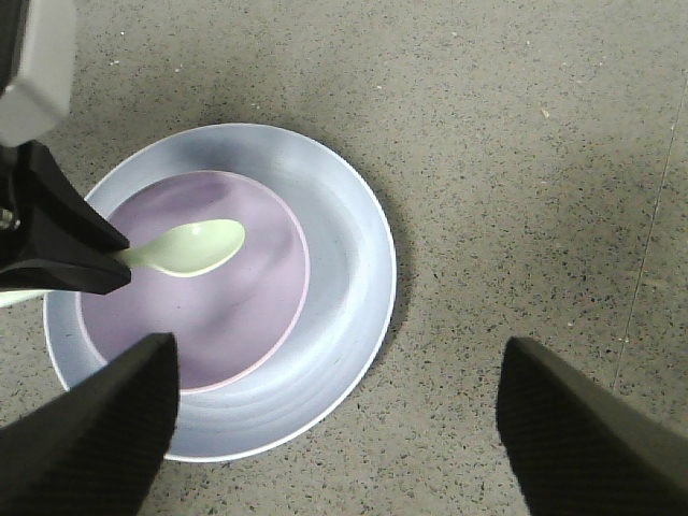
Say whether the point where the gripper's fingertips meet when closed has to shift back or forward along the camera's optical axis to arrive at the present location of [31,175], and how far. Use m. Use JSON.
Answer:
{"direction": "forward", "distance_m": 0.113}

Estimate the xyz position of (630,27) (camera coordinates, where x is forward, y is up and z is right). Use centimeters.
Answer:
(43.6, 17.5, 23.5)

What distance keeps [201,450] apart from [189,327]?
0.250ft

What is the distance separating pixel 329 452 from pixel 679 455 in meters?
0.262

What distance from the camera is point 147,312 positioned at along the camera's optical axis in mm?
336

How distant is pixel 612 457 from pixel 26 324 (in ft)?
1.247

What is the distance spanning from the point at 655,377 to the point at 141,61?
45.4 centimetres

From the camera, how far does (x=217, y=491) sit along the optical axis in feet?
1.006

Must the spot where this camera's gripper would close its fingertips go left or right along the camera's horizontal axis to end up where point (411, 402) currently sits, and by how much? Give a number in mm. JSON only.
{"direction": "right", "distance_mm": 41}

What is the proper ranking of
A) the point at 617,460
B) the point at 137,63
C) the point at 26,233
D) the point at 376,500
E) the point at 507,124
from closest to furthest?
1. the point at 617,460
2. the point at 26,233
3. the point at 376,500
4. the point at 507,124
5. the point at 137,63

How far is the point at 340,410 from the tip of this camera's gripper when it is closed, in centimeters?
21.4

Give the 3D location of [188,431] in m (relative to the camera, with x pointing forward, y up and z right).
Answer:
(0.307, -0.110, -0.089)

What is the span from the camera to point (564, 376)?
9.7 centimetres

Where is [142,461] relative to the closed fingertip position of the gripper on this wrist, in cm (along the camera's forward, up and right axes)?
(-2.6, -0.9, -3.5)

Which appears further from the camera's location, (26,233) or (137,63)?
(137,63)

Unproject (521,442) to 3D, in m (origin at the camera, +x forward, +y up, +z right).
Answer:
(0.102, -0.038, 0.034)

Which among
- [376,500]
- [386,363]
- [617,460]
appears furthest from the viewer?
[386,363]

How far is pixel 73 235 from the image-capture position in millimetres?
257

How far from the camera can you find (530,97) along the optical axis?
413mm

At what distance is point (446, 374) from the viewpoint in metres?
0.328

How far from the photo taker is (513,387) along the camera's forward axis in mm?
108

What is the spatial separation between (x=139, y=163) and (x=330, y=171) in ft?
0.437

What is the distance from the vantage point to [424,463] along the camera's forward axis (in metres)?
0.306

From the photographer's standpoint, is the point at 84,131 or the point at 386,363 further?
the point at 84,131

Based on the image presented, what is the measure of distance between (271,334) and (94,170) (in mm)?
211

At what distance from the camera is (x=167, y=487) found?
0.319 metres

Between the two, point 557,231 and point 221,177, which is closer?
point 221,177
